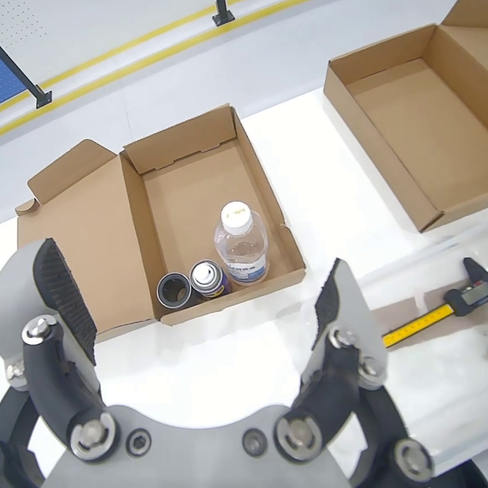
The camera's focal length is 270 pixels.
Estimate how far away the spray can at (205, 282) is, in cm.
34.4
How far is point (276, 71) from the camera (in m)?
1.635
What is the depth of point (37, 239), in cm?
52.2
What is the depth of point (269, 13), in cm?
184.0
